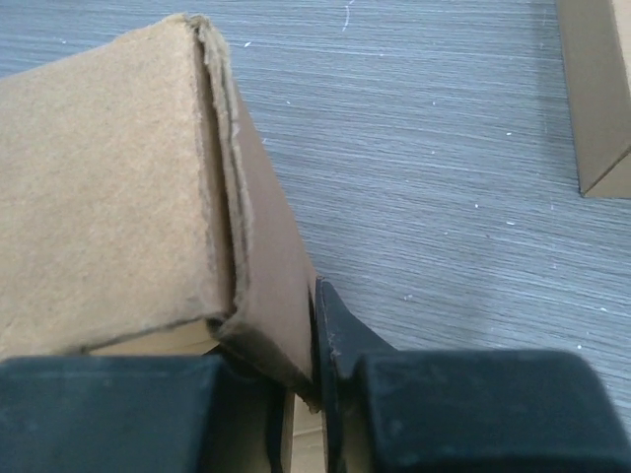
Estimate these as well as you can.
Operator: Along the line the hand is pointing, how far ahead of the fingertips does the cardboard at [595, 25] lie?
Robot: 6.1 inches
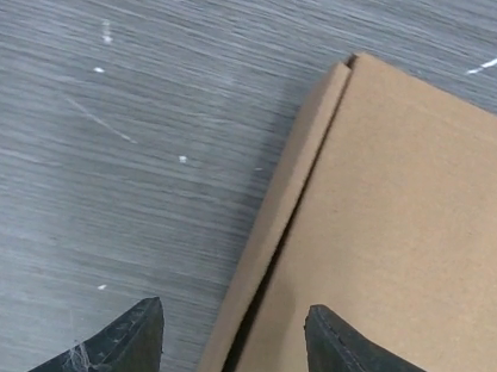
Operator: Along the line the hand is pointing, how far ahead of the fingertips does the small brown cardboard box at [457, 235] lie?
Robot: 1.3 inches
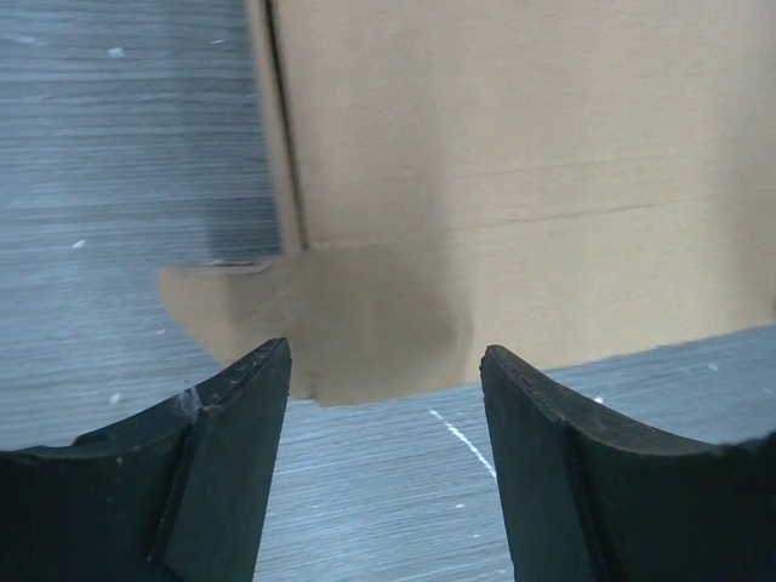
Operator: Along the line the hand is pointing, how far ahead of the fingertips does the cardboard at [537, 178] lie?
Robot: 2.0 inches
